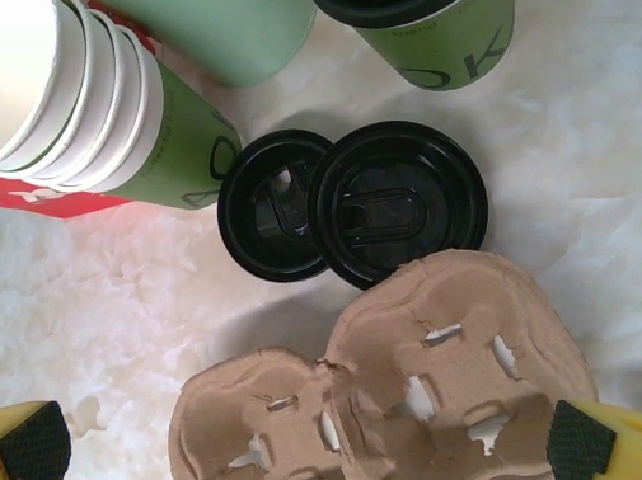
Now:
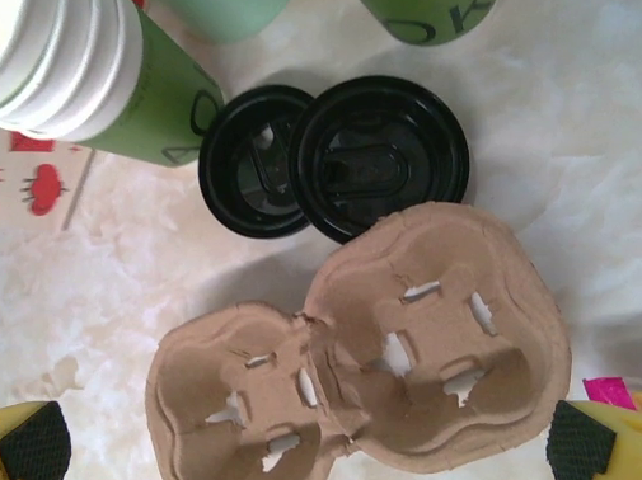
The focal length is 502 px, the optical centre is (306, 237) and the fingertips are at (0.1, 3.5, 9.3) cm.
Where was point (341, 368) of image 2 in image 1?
[364, 414]
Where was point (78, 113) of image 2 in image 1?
[103, 167]
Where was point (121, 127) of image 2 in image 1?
[143, 177]
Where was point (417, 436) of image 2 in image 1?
out of view
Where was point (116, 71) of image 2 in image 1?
[139, 126]
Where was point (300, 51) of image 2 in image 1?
[316, 93]
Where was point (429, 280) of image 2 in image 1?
[450, 323]
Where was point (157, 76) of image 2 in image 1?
[177, 127]
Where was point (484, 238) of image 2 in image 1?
[506, 285]
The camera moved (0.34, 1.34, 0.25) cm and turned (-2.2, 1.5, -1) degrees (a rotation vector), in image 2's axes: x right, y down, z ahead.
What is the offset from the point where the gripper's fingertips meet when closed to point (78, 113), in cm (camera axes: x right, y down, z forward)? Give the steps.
Match in image 1: (103, 167)
Lens distortion: small
Without the rotation = (103, 167) rotated by (2.2, -1.5, 1) degrees = (88, 143)
Parallax in y = 143 - 113 = 30 px
Pixels from centre = 143 - 237 = -94 px
Depth = (focal length * move down - pixels from centre * move ahead) / parallax = (502 * 1.34 - (-94) * 0.25) / 30 = (672.68 - (-23.5)) / 30 = 696.18 / 30 = 23.2 cm
Right of the camera: about -10.7 cm
Down from the camera: about -5.8 cm
From the fingertips = (right, down, depth) - fingertips = (-10.7, -5.8, 23.2) - (0.1, 3.5, 9.3) = (-10.8, -9.3, 13.9) cm
Would the fingertips close on that exact spot? no
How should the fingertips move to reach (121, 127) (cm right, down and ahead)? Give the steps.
Match in image 1: (143, 177)
Lens distortion: small
Without the rotation = (143, 177) rotated by (2.2, -1.5, 1) degrees = (129, 154)
Parallax in y = 154 - 127 = 27 px
Pixels from centre = 154 - 237 = -83 px
Depth = (focal length * move down - pixels from centre * move ahead) / parallax = (502 * 1.34 - (-83) * 0.25) / 27 = (672.68 - (-20.75)) / 27 = 693.43 / 27 = 25.7 cm
Right of the camera = (x - centre x) * depth / focal length = (121 - 306) * 25.7 / 502 = -9.5 cm
Down from the camera = (y - centre y) * depth / focal length = (127 - 237) * 25.7 / 502 = -5.6 cm
From the fingertips = (right, down, depth) - fingertips = (-9.5, -5.6, 25.7) - (0.1, 3.5, 9.3) = (-9.6, -9.1, 16.4) cm
Would the fingertips close on that exact spot? no
